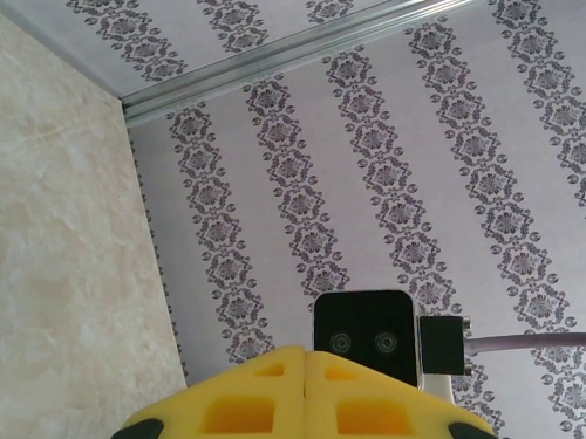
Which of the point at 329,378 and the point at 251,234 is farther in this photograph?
the point at 251,234

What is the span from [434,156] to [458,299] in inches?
8.18

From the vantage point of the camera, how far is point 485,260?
0.640 meters

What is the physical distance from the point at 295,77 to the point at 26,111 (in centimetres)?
40.4

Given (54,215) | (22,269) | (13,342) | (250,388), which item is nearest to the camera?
(250,388)

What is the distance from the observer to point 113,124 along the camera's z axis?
2.068 feet

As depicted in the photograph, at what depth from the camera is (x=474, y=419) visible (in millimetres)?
66

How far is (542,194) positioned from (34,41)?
668 millimetres

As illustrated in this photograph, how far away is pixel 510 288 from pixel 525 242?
6.7cm

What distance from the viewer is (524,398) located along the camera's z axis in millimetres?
609

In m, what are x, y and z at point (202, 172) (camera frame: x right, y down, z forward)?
(-0.143, -0.074, 0.727)

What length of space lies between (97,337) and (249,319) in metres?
0.267

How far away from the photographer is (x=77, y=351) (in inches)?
16.15

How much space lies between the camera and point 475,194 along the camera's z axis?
0.655 m

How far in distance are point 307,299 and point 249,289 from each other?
8.8cm

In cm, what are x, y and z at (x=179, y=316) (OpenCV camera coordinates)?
(-16.8, 14.4, 69.2)

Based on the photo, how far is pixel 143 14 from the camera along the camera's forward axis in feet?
1.879

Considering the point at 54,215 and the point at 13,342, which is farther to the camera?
the point at 54,215

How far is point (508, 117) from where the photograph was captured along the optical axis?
0.662m

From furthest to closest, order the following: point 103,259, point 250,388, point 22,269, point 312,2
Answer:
point 312,2
point 103,259
point 22,269
point 250,388

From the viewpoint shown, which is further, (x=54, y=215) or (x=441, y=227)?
(x=441, y=227)

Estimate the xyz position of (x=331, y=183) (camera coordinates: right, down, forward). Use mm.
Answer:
(57, -55, 692)

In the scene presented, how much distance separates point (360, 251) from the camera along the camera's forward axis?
0.670m
